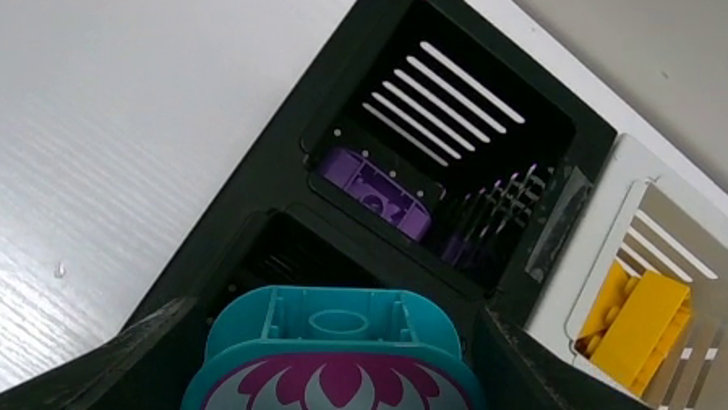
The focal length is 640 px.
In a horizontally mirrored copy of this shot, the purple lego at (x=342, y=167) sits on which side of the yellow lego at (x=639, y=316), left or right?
Right.

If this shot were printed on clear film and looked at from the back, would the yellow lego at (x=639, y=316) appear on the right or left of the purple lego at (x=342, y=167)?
Left.

